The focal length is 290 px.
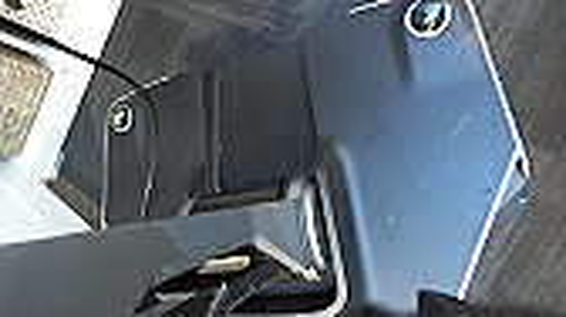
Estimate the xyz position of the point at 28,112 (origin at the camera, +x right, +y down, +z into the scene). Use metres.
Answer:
(-0.703, -0.137, 0.833)

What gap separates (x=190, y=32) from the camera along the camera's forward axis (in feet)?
2.583

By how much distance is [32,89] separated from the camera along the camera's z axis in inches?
31.91

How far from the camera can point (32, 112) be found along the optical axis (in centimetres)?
84.2

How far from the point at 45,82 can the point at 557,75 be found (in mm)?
1184

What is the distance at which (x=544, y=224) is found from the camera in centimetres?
49.0

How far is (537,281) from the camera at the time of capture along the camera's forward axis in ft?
1.597

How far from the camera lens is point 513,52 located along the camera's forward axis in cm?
52.3

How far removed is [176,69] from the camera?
0.800 m

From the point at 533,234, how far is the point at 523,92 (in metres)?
0.246

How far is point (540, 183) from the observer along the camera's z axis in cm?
49.6

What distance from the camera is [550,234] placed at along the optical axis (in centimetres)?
48.6

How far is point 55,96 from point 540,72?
1177 millimetres

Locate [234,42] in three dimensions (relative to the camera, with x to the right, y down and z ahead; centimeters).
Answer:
(-10.2, -29.8, 73.6)

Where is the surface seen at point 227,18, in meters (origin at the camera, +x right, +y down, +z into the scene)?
(-0.121, -0.363, 0.747)

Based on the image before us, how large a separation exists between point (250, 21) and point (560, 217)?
2.391 feet
